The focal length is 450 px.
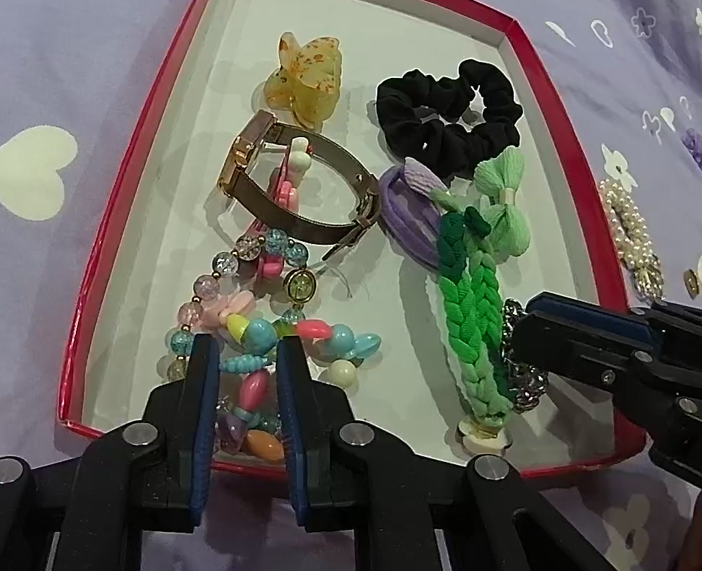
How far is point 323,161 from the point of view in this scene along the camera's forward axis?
0.595ft

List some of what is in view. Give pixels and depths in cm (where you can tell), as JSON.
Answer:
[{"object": "red tray", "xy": [151, 122], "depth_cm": 13.8}, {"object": "coloured bead bracelet", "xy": [266, 347]}]

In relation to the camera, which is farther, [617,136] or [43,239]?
[617,136]

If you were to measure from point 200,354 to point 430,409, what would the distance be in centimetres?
8.6

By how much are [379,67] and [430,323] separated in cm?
14.6

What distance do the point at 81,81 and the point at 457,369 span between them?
18.6 centimetres

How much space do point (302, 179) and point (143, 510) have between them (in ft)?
0.452

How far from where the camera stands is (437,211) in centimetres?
17.7

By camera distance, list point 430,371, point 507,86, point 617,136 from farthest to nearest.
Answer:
point 617,136, point 507,86, point 430,371

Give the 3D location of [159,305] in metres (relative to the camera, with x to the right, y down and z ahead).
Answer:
(-0.059, 0.007, 0.130)

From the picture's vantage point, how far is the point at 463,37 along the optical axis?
10.97 inches

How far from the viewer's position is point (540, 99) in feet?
0.813

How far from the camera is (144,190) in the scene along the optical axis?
0.140 metres

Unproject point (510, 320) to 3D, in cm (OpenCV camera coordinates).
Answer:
(6.4, 1.5, 17.0)

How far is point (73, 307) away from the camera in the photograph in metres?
0.116

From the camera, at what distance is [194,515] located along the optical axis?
0.218ft

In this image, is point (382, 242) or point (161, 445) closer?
point (161, 445)

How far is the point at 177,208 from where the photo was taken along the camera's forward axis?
14.6 centimetres
